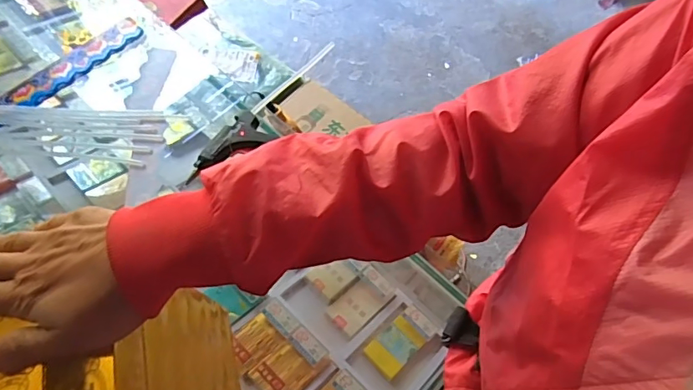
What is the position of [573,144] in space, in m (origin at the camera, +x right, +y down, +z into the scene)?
(0.128, -0.028, 0.264)

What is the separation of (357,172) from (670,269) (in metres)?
0.171

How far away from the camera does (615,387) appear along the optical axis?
0.216m

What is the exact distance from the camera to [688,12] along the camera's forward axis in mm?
217

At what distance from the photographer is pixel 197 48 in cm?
97.9

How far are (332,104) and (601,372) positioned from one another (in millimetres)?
777

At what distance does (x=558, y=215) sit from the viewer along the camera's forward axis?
0.254 m

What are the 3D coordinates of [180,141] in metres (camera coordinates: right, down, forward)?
(-0.281, -0.090, 0.833)

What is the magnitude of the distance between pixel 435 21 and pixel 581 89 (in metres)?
1.569

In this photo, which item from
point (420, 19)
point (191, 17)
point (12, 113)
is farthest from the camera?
point (420, 19)

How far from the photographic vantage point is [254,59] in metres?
0.967

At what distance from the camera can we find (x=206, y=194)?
0.290 m

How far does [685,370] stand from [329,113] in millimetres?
793

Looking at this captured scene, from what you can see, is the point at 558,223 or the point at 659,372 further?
the point at 558,223

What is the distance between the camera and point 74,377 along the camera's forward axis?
0.297 metres

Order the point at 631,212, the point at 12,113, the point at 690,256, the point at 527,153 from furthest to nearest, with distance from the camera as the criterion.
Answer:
the point at 12,113 > the point at 527,153 > the point at 631,212 > the point at 690,256

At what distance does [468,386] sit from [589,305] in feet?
0.759

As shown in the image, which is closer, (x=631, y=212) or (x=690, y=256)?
(x=690, y=256)

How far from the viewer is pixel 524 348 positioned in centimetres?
27.5

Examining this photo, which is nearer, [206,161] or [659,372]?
[659,372]

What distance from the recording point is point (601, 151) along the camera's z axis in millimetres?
227

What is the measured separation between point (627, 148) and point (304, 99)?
76.9 centimetres

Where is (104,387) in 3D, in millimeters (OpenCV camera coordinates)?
(-146, 116, 300)
